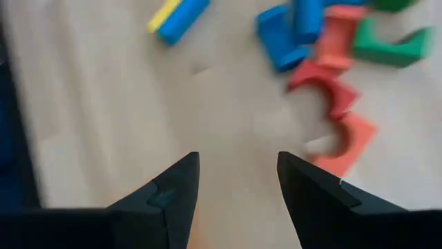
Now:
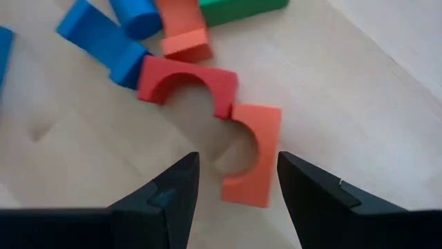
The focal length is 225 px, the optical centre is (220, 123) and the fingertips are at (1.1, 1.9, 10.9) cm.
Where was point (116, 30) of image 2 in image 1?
[288, 32]
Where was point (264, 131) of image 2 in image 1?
[361, 136]
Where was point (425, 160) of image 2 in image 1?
out of view
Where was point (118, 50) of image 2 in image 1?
[284, 47]
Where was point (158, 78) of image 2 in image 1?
[307, 76]
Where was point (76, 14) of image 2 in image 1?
[271, 13]
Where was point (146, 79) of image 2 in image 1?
[299, 73]
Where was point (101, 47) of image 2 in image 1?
[274, 39]
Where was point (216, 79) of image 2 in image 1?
[345, 93]
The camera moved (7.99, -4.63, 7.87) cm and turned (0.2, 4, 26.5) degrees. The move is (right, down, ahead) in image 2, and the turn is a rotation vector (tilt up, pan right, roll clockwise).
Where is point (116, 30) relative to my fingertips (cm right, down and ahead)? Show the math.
Same point in image 1: (288, 32)
Lens distortion: small
Corrected for the turn = (288, 32) rotated by (-0.2, -4, -26.5) degrees = (225, 17)
Disparity in x = 225 − 116 = 109 px
Pixels from centre = 225 − 220 = 5 px
Depth = (focal length × move right − pixels from centre × move ahead) / disparity = (225 × 7.99 − 5 × 7.87) / 109 = (1797.75 − 39.35) / 109 = 1758.4 / 109 = 16.1 cm
Right of the camera ≈ -7.5 cm
Down from the camera ≈ -6.8 cm
Offset = (right, down, depth) − fingertips = (-7.5, -6.8, 16.1) − (1.1, 1.9, 10.9) = (-8.6, -8.7, 5.2) cm
Between the fingers? no
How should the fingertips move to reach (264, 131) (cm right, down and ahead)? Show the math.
Same point in image 1: (361, 136)
Lens distortion: small
Corrected for the turn = (361, 136) rotated by (-0.2, -4, -26.5) degrees = (332, 78)
Disparity in x = 332 − 264 = 68 px
Pixels from centre = 332 − 220 = 112 px
Depth = (focal length × move right − pixels from centre × move ahead) / disparity = (225 × 7.99 − 112 × 7.87) / 68 = (1797.75 − 881.44) / 68 = 916.31 / 68 = 13.5 cm
Right of the camera = (x − centre x) × depth / focal length = (264 − 220) × 13.5 / 225 = 2.6 cm
Down from the camera = (y − centre y) × depth / focal length = (131 − 123) × 13.5 / 225 = 0.5 cm
Offset = (right, down, depth) − fingertips = (2.6, 0.5, 13.5) − (1.1, 1.9, 10.9) = (1.5, -1.4, 2.6) cm
Between the fingers? no
